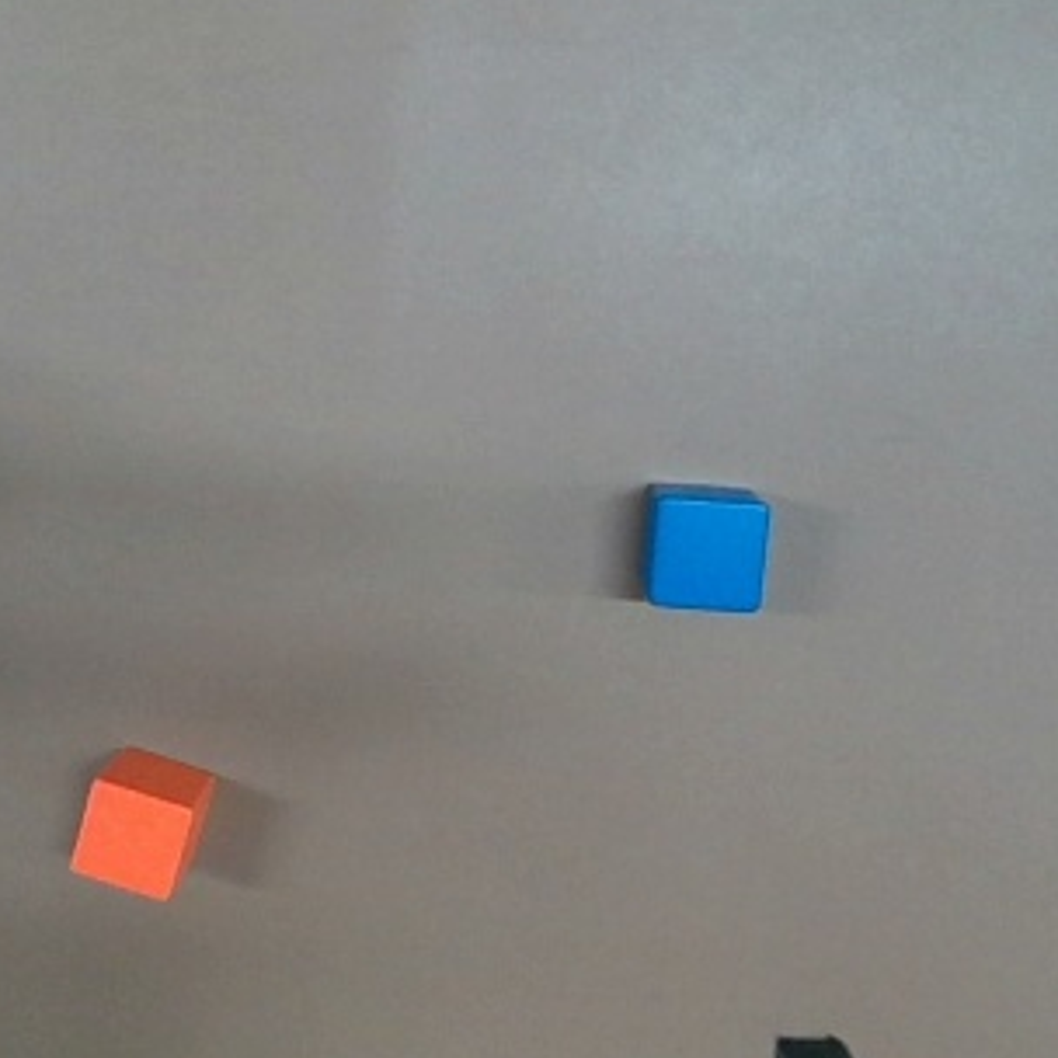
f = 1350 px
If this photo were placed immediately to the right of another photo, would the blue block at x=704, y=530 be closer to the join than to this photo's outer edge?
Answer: No.
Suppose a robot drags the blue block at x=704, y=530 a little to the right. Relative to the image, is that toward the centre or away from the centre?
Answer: Away from the centre.
